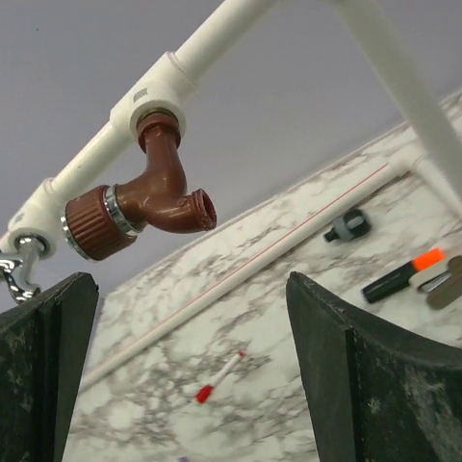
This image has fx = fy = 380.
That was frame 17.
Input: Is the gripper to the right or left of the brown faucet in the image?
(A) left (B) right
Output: B
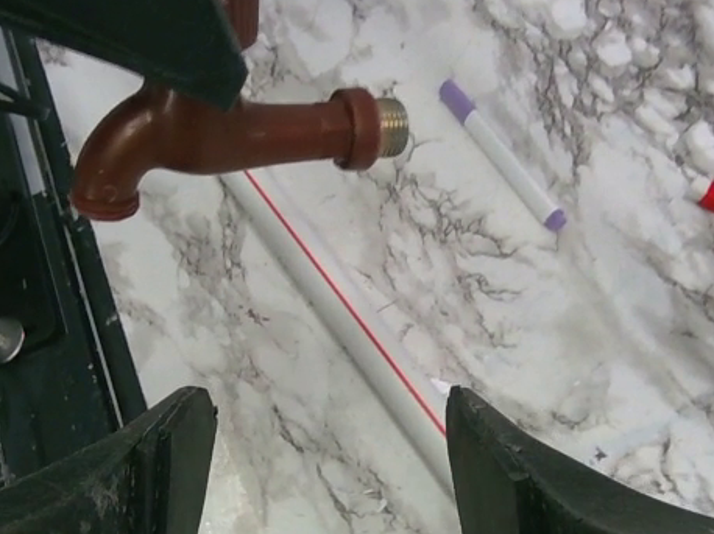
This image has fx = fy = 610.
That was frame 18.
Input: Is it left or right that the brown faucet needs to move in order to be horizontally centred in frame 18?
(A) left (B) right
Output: B
